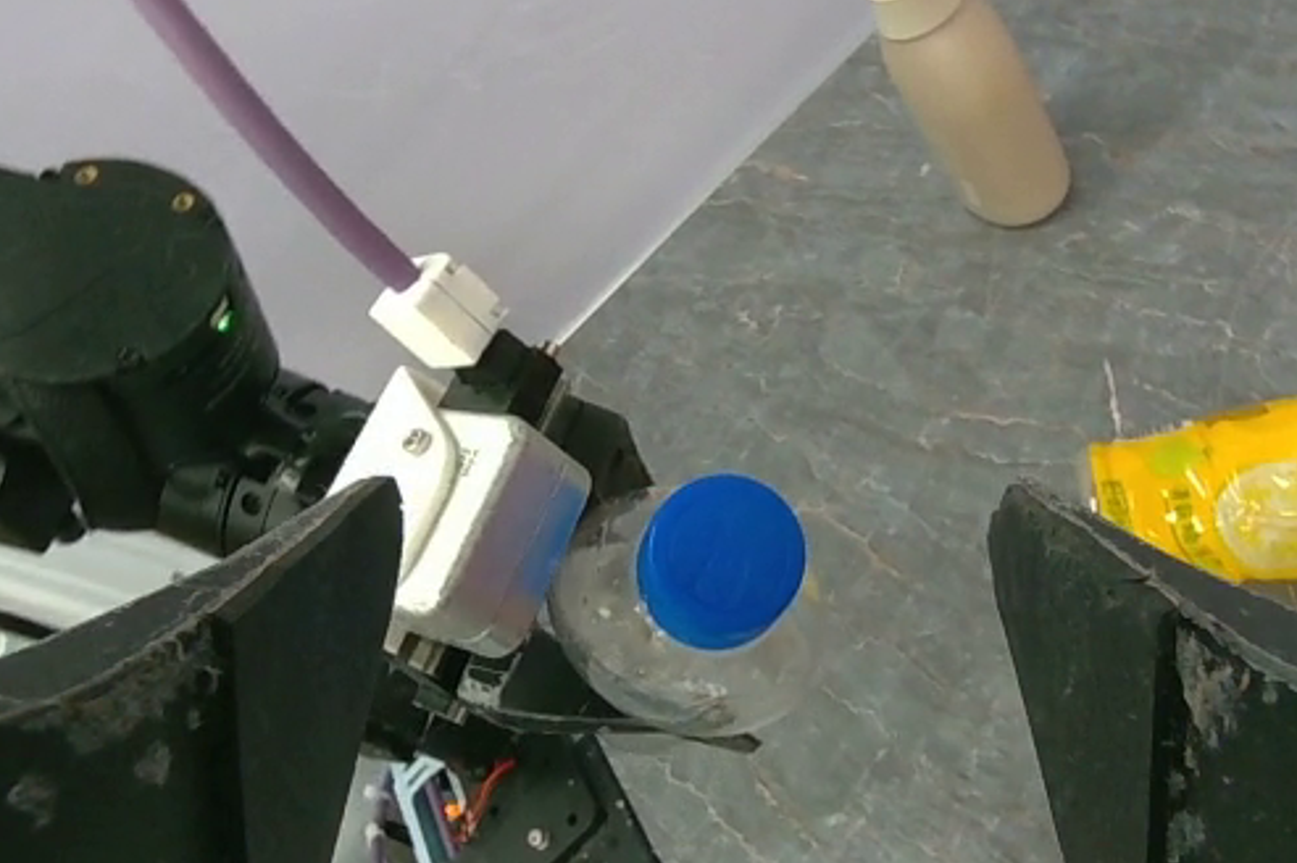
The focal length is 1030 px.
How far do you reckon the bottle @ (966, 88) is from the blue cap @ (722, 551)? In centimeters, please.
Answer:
around 39.8 cm
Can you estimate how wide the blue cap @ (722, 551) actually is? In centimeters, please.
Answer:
around 3.2 cm
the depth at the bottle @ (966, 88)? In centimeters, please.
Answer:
around 51.8 cm
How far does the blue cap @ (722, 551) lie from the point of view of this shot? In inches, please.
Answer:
around 7.3 in
